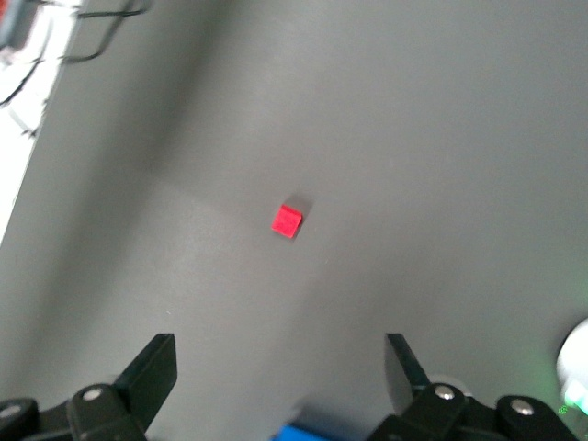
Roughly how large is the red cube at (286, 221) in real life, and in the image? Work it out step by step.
Physical span ≈ 4.6 cm
Edge pixels: (281, 234), (293, 208)
Span in pixels = √((293 - 281)² + (234 - 208)²) = 29 px
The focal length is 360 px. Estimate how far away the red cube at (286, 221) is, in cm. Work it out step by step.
Depth = focal length × physical span / span in pixels = 360 × 4.6 / 29 = 57.1 cm
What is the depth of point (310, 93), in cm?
53.8
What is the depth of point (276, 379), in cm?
64.7
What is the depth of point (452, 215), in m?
0.572
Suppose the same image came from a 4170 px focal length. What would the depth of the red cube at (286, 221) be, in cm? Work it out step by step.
Depth = focal length × physical span / span in pixels = 4170 × 4.6 / 29 = 661.4 cm
